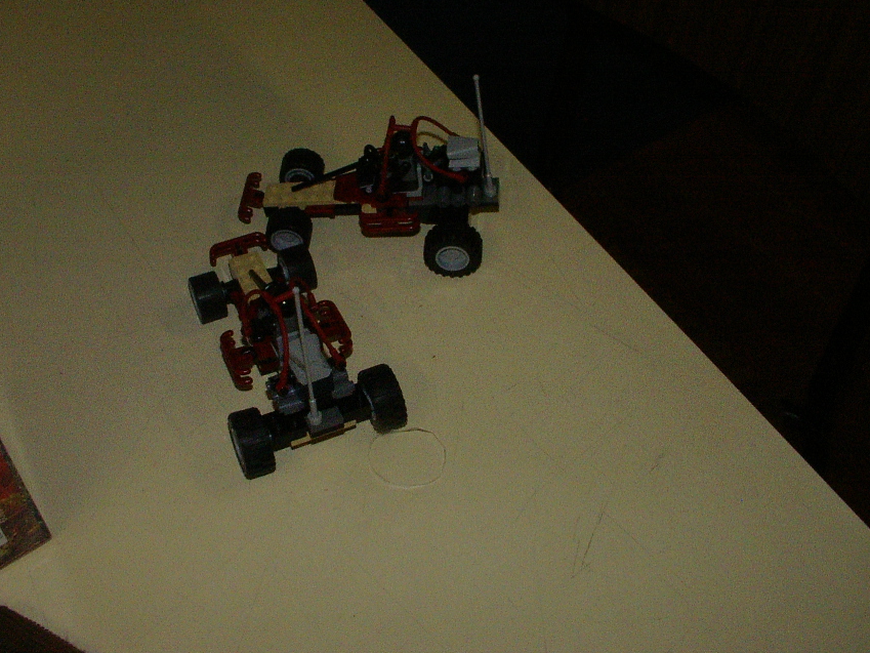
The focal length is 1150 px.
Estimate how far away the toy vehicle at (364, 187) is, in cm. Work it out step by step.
Endpoints: (240, 221), (484, 124)
Real size ~ 13.6 cm
Apparent size = sqrt((484 - 240)**2 + (221 - 124)**2) = 263 px
Distance from the camera = focal length * real size / apparent size = 1150 * 13.6 / 263 = 59.5 cm
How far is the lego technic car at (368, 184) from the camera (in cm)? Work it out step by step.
Endpoints: (243, 184), (482, 248)
Real size ~ 12.8 cm
Apparent size = sqrt((482 - 243)**2 + (248 - 184)**2) = 247 px
Distance from the camera = focal length * real size / apparent size = 1150 * 12.8 / 247 = 59.6 cm
